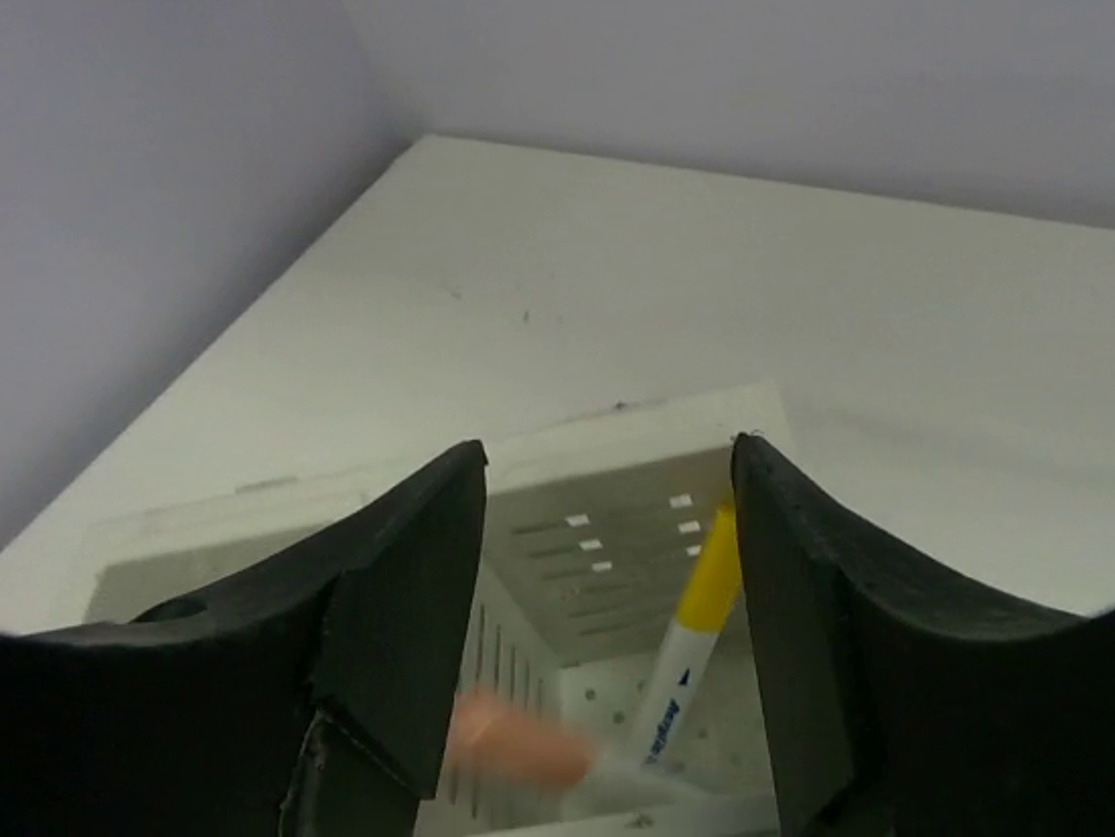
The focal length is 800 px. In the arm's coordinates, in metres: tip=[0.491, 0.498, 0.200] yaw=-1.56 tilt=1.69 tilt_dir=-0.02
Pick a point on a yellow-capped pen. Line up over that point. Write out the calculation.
Yellow-capped pen: pixel (710, 592)
Spot straight below the gripper: (680, 640)
Gap right in the picture ≈ 0.009 m
Gap up in the picture ≈ 0.006 m
Picture right, in the arm's axes = (cos(yaw), sin(yaw)) = (cos(-1.56), sin(-1.56)) = (0.011, -1.000)
Picture up, in the arm's axes = (-sin(yaw), cos(yaw)) = (1.000, 0.011)
Move = gap right * picture right + gap up * picture up = 0.009 * (0.011, -1.000) + 0.006 * (1.000, 0.011) = (0.006, -0.009) m
Goal = tip + move = (0.491, 0.498) + (0.006, -0.009) = (0.497, 0.489) m
Distance to move = sqrt(0.006^2 + (-0.009)^2) = 0.011 m
Lined up to begin with (within 0.02 m)? 0.011 < 0.02, so yes
